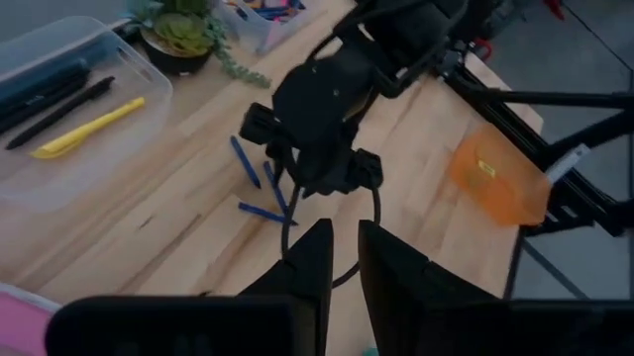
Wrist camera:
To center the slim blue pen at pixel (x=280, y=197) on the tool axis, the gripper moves 67 mm left and 125 mm down.
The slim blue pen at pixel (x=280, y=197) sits 464 mm from the camera.
